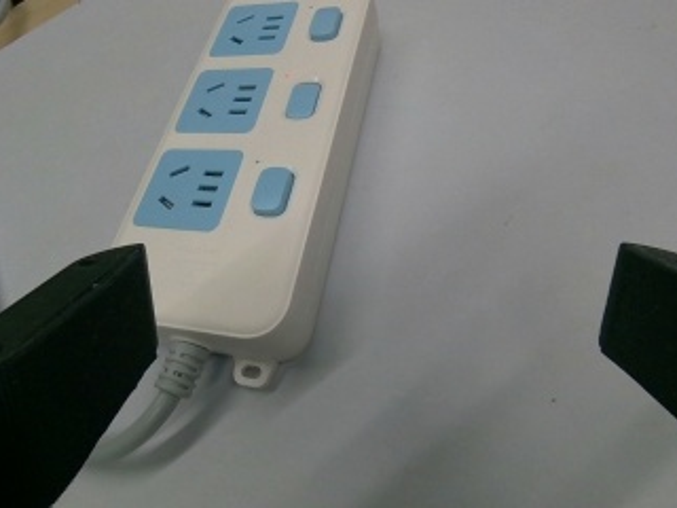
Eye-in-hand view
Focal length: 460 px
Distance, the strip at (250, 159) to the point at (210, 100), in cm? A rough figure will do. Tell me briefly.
The strip at (250, 159) and the point at (210, 100) are 4 cm apart.
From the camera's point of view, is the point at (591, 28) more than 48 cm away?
No
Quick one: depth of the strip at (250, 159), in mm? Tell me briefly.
The camera sees the strip at (250, 159) at a depth of 162 mm.
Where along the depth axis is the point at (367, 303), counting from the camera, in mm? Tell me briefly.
The camera is separated from the point at (367, 303) by 159 mm.
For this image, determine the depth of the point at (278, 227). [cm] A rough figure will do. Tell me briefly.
The point at (278, 227) appears at a camera distance of 15 cm.
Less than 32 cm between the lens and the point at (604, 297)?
Yes
